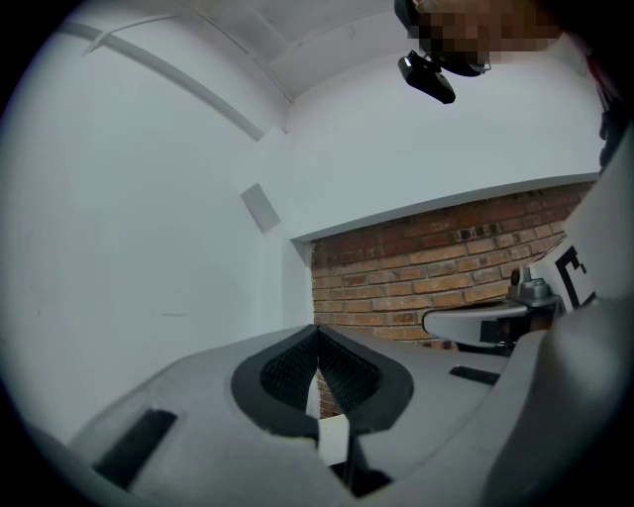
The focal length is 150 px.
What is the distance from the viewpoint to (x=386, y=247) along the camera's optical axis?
61.6 cm

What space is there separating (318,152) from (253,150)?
41.5cm

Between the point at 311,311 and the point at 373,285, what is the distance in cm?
33.9

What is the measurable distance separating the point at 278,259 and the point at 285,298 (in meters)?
0.175

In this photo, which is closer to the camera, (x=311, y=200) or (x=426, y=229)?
(x=426, y=229)

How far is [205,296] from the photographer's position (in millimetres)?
462

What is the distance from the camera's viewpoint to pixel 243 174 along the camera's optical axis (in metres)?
0.704

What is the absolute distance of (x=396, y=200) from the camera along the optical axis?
19.19 inches

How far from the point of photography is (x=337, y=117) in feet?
2.490

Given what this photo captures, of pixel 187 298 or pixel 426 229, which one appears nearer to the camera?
pixel 187 298

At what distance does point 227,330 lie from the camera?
1.628 ft

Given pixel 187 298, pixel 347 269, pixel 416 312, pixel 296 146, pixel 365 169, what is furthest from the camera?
pixel 296 146

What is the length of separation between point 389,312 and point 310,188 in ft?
2.228

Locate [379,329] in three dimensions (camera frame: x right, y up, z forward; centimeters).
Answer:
(26.1, -32.6, 54.9)

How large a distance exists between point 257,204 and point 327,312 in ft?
2.061

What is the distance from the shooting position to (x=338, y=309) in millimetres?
669

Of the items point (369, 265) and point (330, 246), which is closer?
point (369, 265)

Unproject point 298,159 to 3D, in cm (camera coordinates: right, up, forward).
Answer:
(-11.2, 56.2, 83.3)

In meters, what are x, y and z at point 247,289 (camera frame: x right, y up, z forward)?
(-0.311, -0.174, 0.619)

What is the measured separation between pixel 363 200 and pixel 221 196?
0.616 m

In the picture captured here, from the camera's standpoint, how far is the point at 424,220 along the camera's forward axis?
1.793 feet

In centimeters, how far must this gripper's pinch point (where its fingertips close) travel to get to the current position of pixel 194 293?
55.4

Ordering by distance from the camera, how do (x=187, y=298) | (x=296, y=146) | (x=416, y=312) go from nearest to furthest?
(x=187, y=298)
(x=416, y=312)
(x=296, y=146)

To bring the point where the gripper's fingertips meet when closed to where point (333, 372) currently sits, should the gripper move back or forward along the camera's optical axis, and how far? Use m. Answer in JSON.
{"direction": "back", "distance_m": 0.029}

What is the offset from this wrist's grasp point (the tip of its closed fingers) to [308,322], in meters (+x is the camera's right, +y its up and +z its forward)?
(-0.050, -0.307, 0.596)

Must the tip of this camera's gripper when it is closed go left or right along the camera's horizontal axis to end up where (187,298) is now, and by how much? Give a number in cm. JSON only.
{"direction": "left", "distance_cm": 45.2}

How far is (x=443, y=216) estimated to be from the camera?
0.505 m
